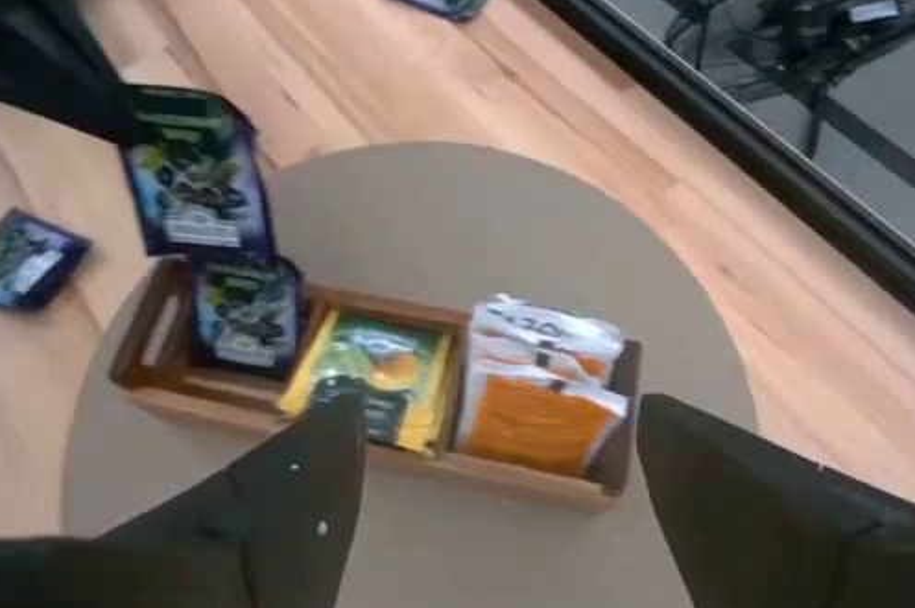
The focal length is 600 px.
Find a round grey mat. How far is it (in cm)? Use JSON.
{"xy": [578, 568], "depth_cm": 29.6}
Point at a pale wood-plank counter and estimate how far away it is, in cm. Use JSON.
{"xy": [34, 148], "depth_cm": 41.6}
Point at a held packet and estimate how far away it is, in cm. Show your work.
Position in the image: (192, 175)
Endpoints: (178, 88), (208, 258)
Apparent size = √((208 − 178)² + (258 − 88)²) = 173 px
Actual size ≈ 7.3 cm
Distance = focal length × actual size / apparent size = 600 × 7.3 / 173 = 25.3 cm
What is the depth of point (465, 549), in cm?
30.1
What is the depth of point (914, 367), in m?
0.333
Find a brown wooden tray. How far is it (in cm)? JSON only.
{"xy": [161, 380], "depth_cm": 30.3}
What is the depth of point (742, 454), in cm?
7.9
